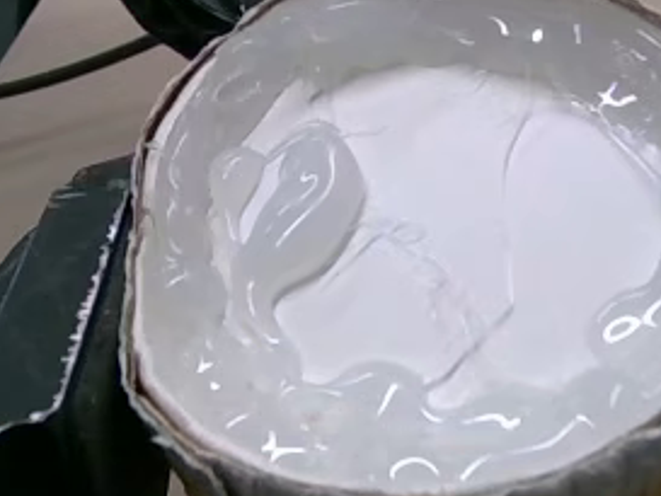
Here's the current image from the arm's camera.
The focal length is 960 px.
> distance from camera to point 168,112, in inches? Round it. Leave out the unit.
3
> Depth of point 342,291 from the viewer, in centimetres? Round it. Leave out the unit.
7
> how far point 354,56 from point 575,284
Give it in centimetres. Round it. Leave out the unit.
3
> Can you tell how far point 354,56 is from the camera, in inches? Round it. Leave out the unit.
3
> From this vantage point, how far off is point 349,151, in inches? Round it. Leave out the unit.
3
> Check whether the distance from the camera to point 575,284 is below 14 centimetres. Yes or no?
Yes.
